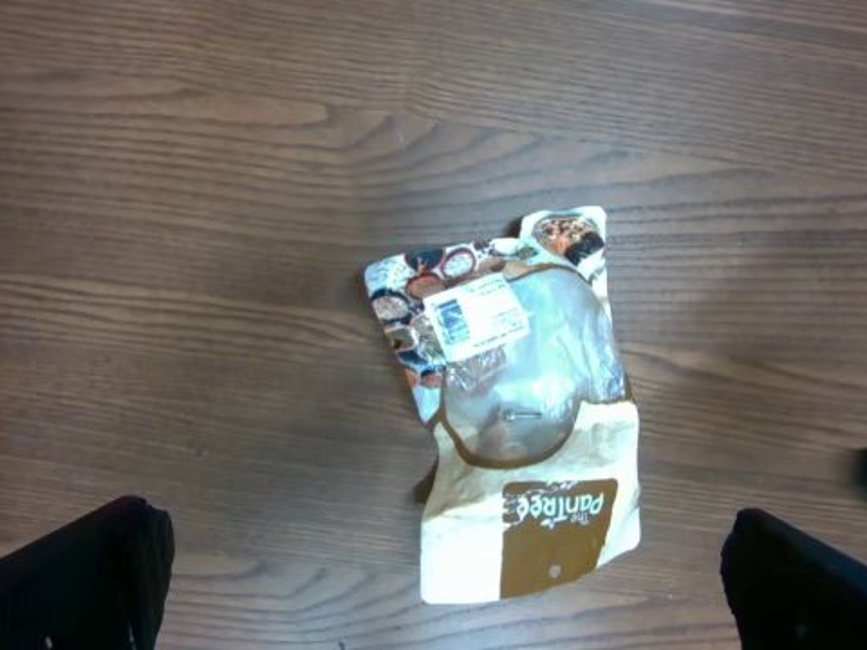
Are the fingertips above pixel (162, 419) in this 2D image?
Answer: No.
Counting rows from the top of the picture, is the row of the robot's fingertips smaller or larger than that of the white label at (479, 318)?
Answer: Larger.
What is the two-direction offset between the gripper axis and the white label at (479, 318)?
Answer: 1.9 centimetres right / 6.4 centimetres down.
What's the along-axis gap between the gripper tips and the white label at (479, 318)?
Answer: 21.6 centimetres.
